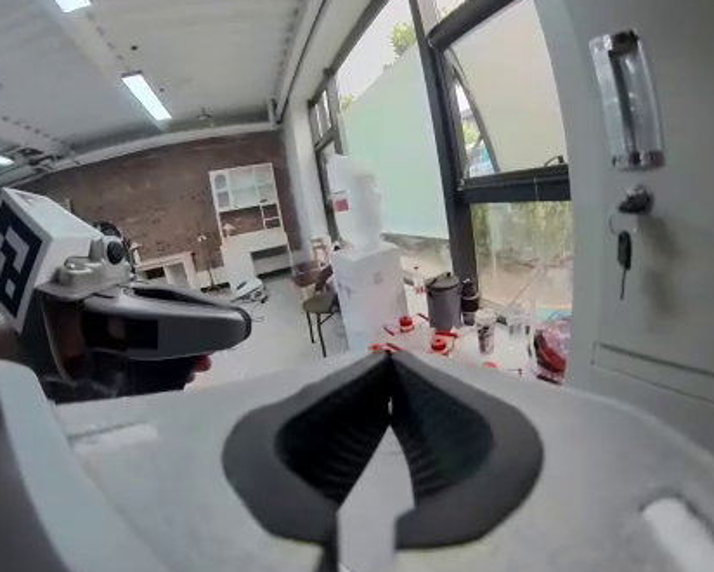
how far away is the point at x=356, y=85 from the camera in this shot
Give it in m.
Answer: About 2.09 m from the camera.
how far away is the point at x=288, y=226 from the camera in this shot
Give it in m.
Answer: About 4.74 m from the camera.
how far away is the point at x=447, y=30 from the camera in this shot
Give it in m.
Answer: About 0.85 m from the camera.
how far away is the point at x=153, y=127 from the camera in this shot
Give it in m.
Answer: About 3.34 m from the camera.
